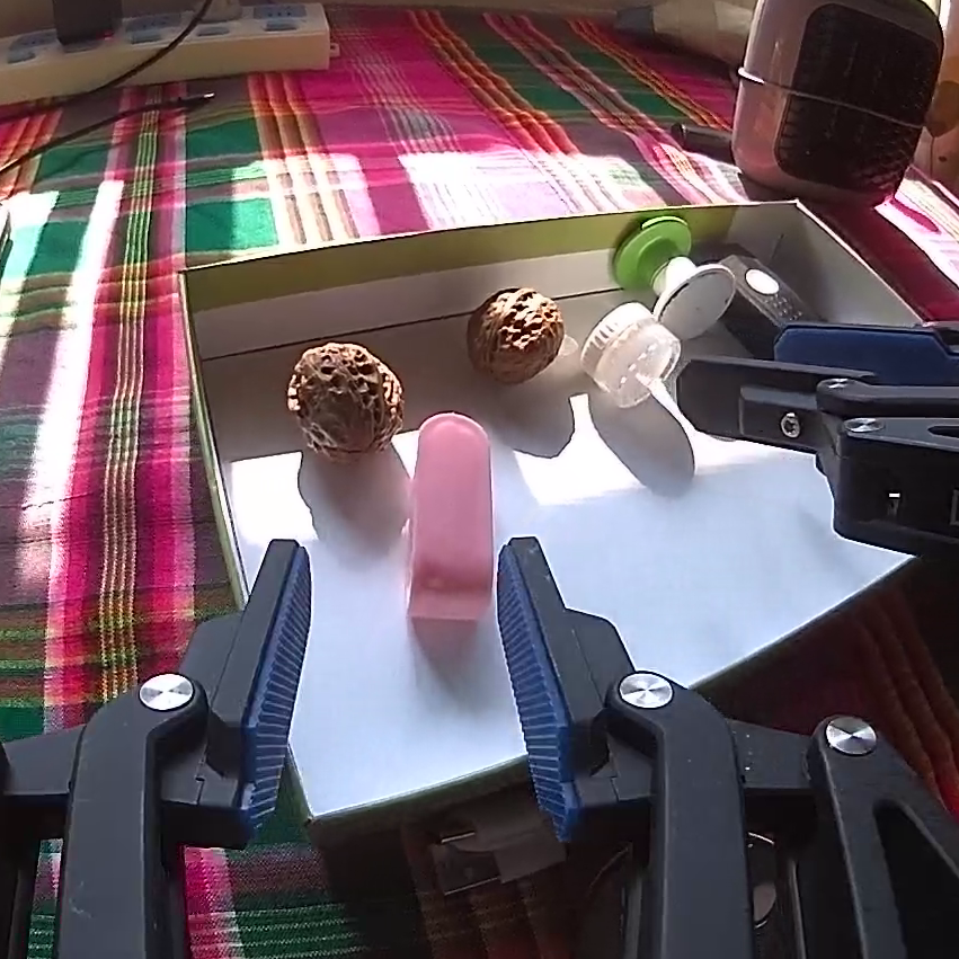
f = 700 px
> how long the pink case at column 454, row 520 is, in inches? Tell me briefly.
The longest visible dimension of the pink case at column 454, row 520 is 1.9 in.
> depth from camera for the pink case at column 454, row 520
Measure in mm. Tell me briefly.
The pink case at column 454, row 520 appears at a camera distance of 150 mm.
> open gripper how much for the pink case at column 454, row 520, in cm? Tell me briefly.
The pink case at column 454, row 520 is roughly 1.8 cm across.
